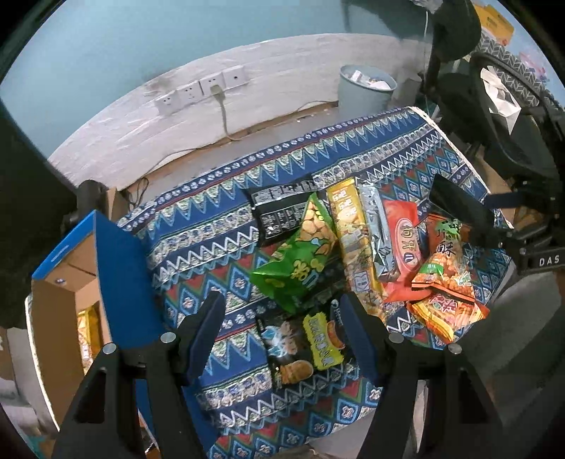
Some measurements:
Operator: What's the z-distance of point [223, 395] from the camera? Answer in inches. Tell me briefly.
Robot: Its depth is about 7.7 inches.
Operator: Need depth of point [427, 333] from the camera. Answer in inches. Tell me briefly.
Robot: 8.3 inches or so.
Operator: Which is farther from the spot the photo was taken from, point [127, 120] or point [456, 251]? Tell me briefly.
Robot: point [127, 120]
